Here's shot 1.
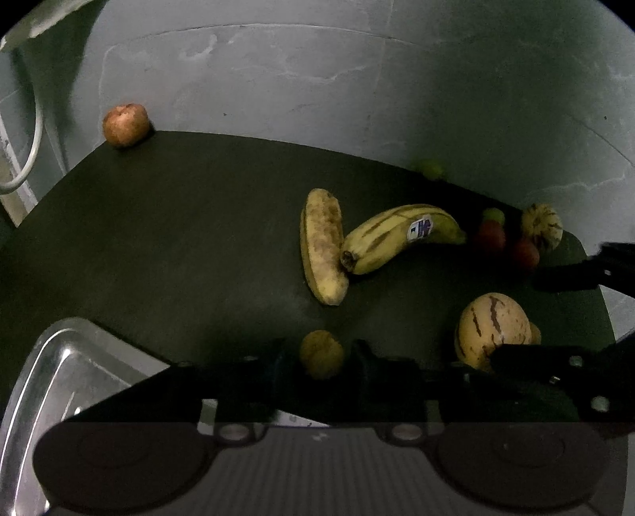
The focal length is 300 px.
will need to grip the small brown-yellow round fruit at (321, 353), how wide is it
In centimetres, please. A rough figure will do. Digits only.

2

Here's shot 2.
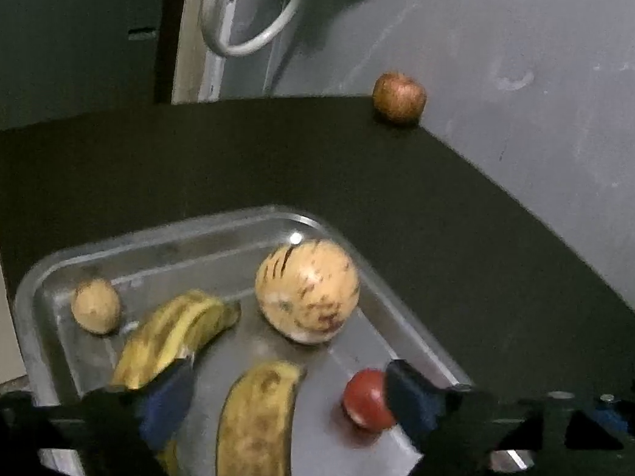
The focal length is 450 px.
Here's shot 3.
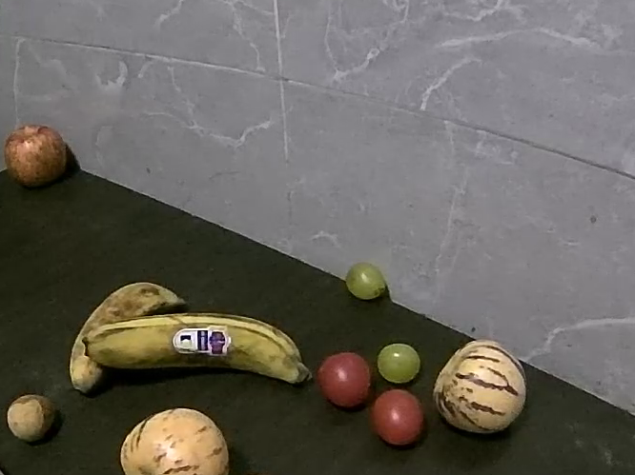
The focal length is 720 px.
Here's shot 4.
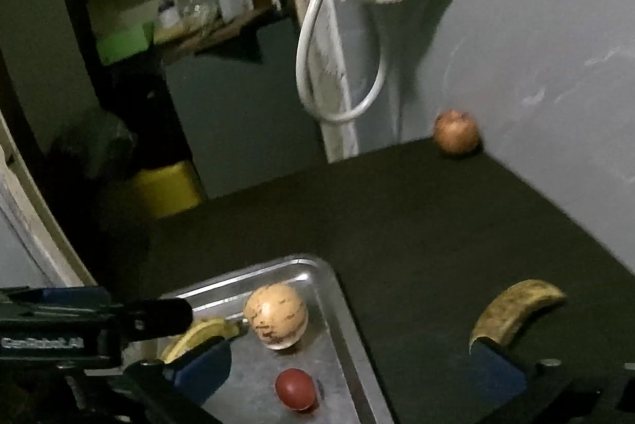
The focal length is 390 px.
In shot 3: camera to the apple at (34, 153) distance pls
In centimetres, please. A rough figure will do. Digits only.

68

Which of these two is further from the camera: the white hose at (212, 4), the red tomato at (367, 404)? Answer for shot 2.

white hose

